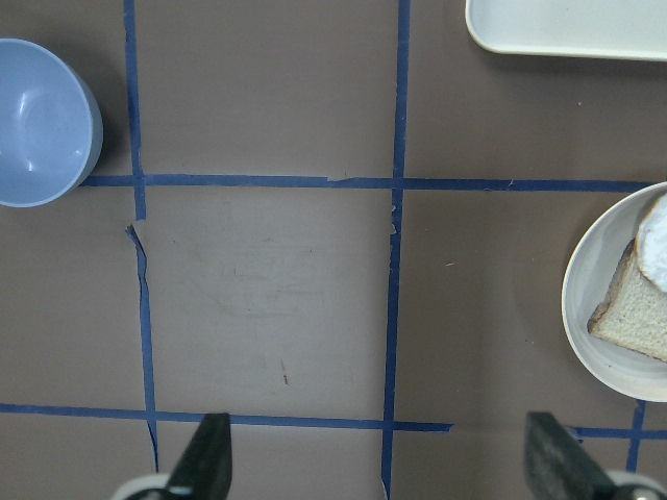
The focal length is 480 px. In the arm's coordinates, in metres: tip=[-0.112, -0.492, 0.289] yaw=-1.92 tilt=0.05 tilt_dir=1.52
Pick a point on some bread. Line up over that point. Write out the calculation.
Bread: at (631, 318)
Spot straight below the gripper: (366, 272)
Gap right in the picture: about 0.236 m
Gap up in the picture: about -0.042 m
Picture right, in the arm's axes = (cos(yaw), sin(yaw)) = (cos(-1.92), sin(-1.92)) = (-0.342, -0.940)
Picture up, in the arm's axes = (-sin(yaw), cos(yaw)) = (0.940, -0.342)
Move = gap right * picture right + gap up * picture up = 0.236 * (-0.342, -0.940) + (-0.042) * (0.940, -0.342) = (-0.120, -0.207) m
Target = tip + move = (-0.112, -0.492) + (-0.120, -0.207) = (-0.232, -0.699) m
Distance to move = sqrt((-0.120)^2 + (-0.207)^2) = 0.239 m
Lined up before the move (within 0.02 m)? 0.239 >= 0.02, so no
